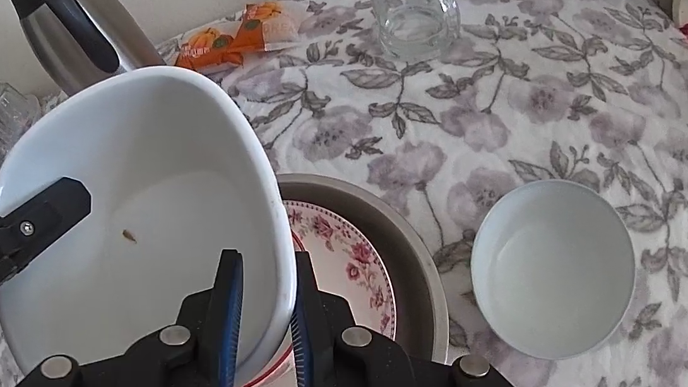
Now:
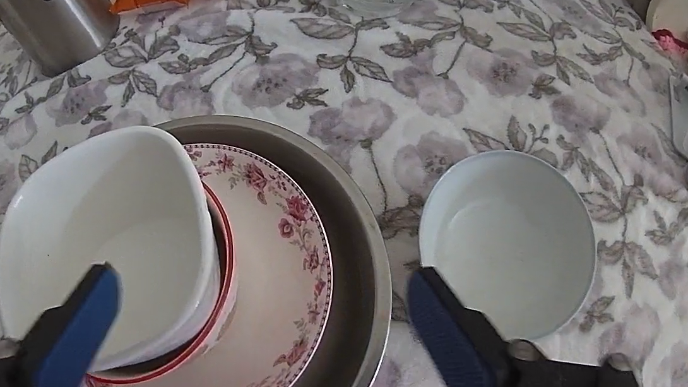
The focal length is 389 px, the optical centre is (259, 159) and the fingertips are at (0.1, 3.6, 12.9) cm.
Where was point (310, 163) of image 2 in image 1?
[370, 212]
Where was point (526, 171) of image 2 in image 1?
[564, 196]
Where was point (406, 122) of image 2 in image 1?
[455, 161]
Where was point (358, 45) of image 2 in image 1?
[406, 91]
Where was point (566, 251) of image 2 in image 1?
[606, 267]
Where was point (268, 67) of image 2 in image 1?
[324, 120]
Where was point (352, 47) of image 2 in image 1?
[400, 94]
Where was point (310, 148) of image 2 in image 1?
[369, 198]
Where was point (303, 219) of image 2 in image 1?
[367, 262]
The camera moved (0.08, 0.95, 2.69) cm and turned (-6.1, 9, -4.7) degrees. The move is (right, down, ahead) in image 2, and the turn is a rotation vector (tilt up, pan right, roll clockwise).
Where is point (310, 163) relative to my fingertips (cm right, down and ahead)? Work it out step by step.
Same point in image 1: (370, 212)
Lens distortion: too large to triangulate
Depth ≈ 22.5 cm
Right of the camera = (x - centre x) * depth / focal length = (310 - 259) * 22.5 / 389 = 2.9 cm
Down from the camera = (y - centre y) * depth / focal length = (163 - 159) * 22.5 / 389 = 0.2 cm
From the fingertips = (right, down, depth) - fingertips = (2.9, 0.2, 22.5) - (0.1, 3.6, 12.9) = (2.8, -3.4, 9.6) cm
Between the fingers? no
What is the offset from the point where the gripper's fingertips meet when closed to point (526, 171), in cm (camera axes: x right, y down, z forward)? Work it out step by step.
Same point in image 1: (564, 196)
Lens distortion: too large to triangulate
Depth ≈ 19.7 cm
Right of the camera ≈ 16.3 cm
Down from the camera ≈ 0.7 cm
From the fingertips = (right, down, depth) - fingertips = (16.3, 0.7, 19.7) - (0.1, 3.6, 12.9) = (16.2, -2.9, 6.8) cm
Between the fingers? no
